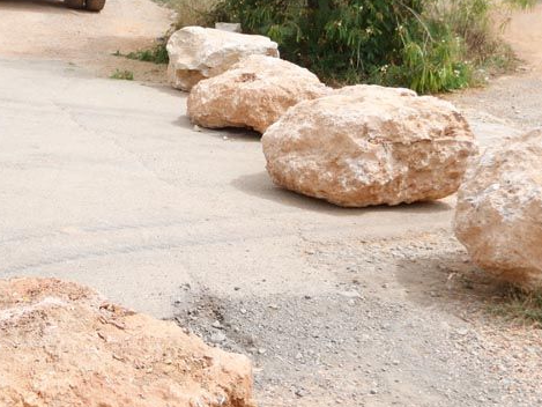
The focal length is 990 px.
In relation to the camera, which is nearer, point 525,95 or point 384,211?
point 384,211

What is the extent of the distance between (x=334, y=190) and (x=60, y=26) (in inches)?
376

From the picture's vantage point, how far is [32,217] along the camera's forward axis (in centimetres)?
542

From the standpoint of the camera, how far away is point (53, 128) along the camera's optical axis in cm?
770

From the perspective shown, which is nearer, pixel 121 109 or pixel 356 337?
pixel 356 337

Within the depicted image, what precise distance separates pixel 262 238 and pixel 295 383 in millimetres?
1631

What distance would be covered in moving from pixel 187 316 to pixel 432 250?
5.66 feet

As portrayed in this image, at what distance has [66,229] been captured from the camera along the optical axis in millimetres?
5287

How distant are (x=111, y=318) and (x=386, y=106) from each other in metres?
3.01

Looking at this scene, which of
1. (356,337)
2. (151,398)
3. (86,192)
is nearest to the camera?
(151,398)

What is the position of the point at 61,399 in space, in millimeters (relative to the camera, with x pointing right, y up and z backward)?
(-671, -628, -3176)

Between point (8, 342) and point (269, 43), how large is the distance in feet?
22.8

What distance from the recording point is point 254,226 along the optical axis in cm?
574

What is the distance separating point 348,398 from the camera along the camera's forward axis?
3899mm

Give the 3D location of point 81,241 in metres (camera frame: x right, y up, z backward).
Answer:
(-0.99, -0.20, -5.14)

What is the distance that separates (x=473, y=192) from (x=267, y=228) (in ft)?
4.21

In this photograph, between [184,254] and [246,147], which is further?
[246,147]

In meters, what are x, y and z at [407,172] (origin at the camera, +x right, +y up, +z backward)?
(0.83, 0.19, -6.22)

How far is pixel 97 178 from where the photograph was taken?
6.35m

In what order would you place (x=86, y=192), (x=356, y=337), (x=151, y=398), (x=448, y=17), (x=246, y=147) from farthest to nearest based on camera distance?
(x=448, y=17) > (x=246, y=147) > (x=86, y=192) > (x=356, y=337) > (x=151, y=398)

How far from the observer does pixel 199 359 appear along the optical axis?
3.53 m

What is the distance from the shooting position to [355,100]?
20.7 ft

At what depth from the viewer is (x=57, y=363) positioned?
3.28m
